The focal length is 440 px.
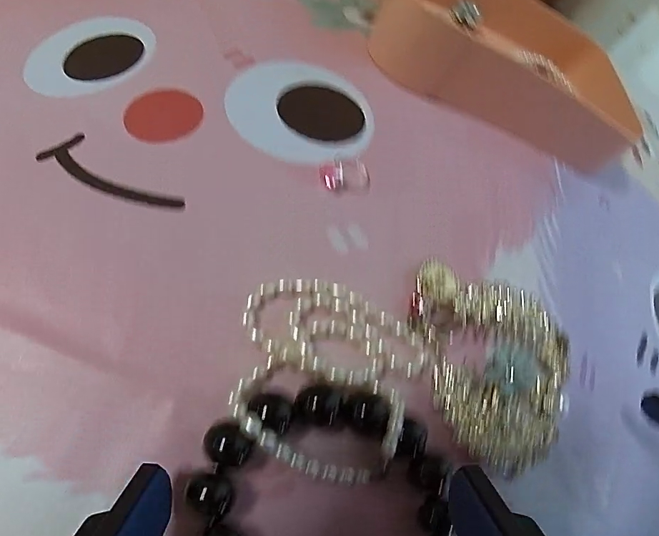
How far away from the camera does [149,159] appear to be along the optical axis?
162mm

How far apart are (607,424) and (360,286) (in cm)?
14.3

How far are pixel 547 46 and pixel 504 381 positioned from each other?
0.286 m

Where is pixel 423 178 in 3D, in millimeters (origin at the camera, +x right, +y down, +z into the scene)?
(43, -42, 199)

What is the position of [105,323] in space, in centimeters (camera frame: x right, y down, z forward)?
(-7.4, 1.6, 13.1)

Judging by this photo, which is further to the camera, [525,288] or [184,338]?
[525,288]

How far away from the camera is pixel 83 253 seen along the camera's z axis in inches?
5.46

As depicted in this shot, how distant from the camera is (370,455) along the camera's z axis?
13.7cm

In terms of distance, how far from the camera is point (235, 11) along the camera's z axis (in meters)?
0.222

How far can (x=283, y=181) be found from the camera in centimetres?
17.5

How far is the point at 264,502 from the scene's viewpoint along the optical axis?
0.121m

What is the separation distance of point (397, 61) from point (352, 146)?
0.231 feet

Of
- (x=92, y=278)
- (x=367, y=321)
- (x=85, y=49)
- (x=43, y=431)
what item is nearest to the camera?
(x=43, y=431)

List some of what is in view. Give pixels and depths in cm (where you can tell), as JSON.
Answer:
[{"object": "small pink ring", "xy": [344, 175]}, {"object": "gold filigree ornament", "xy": [508, 372], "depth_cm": 16.8}, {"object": "pearl bracelet", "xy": [308, 329]}]

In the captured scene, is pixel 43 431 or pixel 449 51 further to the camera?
pixel 449 51

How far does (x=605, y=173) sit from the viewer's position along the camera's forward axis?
0.879 ft

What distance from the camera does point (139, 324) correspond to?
134 mm

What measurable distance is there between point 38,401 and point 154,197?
0.275 feet
